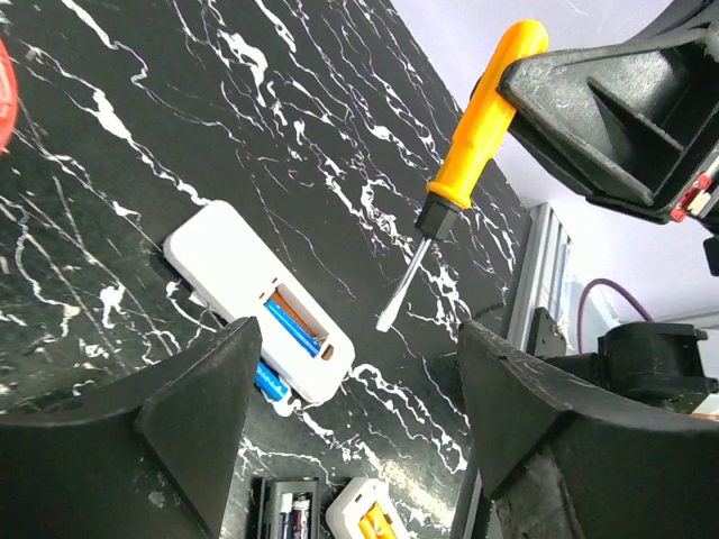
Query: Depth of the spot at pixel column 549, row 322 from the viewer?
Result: 53.5cm
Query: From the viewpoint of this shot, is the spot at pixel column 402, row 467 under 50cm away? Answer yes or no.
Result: yes
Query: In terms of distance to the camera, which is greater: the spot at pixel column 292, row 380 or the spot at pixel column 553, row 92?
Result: the spot at pixel column 292, row 380
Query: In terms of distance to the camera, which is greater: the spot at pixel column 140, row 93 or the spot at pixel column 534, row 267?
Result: the spot at pixel column 534, row 267
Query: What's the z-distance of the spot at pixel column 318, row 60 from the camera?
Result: 37.5cm
